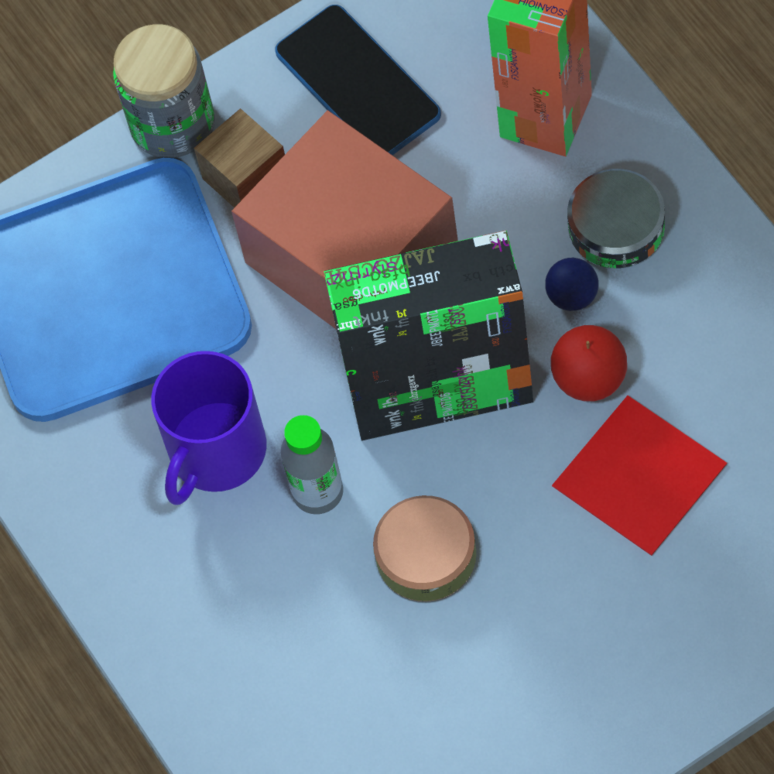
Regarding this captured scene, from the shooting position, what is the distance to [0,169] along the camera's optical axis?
3943 millimetres

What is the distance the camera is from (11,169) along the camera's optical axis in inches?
155.21

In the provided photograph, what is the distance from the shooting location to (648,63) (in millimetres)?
3931

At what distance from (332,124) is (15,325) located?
33.4 centimetres

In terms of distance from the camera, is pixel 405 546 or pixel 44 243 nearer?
pixel 405 546

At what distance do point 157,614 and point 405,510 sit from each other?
22.8 cm

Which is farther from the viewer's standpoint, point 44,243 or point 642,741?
point 44,243

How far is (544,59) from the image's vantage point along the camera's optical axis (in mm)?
2702

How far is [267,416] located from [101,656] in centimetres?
25.7

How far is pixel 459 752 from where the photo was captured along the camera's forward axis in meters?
2.609

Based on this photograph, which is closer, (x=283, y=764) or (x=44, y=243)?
(x=283, y=764)

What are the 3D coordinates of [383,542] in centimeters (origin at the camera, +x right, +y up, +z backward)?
(-0.3, -13.0, -265.7)

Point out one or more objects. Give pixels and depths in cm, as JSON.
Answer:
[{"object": "mug", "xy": [207, 424], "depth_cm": 275.3}, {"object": "tile", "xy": [639, 474], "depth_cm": 269.9}]

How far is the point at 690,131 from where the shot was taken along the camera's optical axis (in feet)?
9.325

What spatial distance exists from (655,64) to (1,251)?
130.8 cm

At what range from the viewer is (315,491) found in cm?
266.9

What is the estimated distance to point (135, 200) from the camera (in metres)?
2.856

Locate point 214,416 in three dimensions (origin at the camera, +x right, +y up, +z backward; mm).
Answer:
(-149, -25, -2756)
